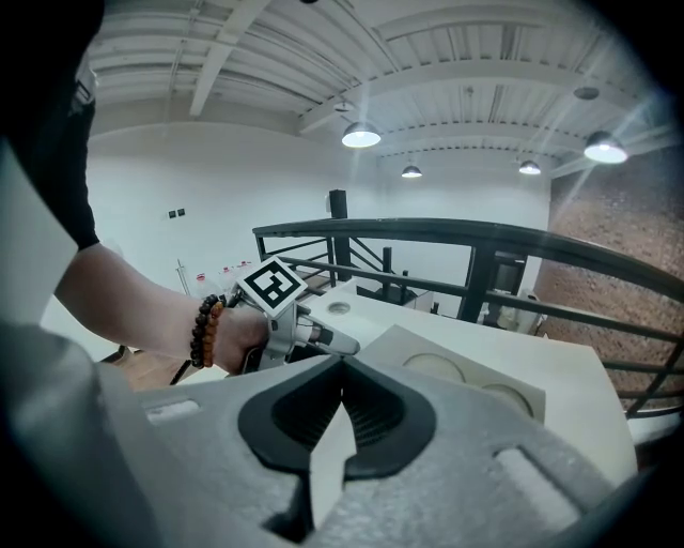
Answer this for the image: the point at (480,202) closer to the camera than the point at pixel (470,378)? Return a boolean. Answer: false
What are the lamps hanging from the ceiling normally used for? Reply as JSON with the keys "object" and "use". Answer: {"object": "ceiling lamp", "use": "lighting a room"}
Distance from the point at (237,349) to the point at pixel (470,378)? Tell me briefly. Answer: approx 0.28 metres
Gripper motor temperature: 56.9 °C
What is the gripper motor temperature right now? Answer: 56.9 °C
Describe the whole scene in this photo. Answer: The view is from a gripper over a white surface in a white-walled room with a beamed ceiling and hanging lamps. A person's arm reaches in from the left, holding a device with a black and white square marker on it. Behind the surface is a dark railing, and part of the wall on the right is brown and rough.
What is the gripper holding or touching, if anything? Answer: A thin, pale, flat piece
